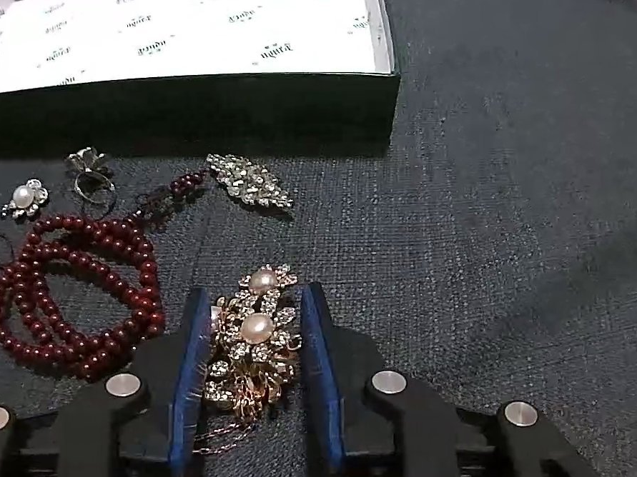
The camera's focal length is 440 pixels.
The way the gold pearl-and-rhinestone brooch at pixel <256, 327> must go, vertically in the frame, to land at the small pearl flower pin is up.
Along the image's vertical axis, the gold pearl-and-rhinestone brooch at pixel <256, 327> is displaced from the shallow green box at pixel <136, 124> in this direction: down.
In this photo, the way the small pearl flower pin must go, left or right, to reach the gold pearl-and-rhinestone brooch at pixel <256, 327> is right.
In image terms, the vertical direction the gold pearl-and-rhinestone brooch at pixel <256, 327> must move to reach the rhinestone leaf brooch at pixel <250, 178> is up.
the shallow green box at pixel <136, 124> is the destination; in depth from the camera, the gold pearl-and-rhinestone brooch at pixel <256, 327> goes farther
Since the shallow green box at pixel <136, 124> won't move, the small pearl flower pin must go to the right in the image to meet it.
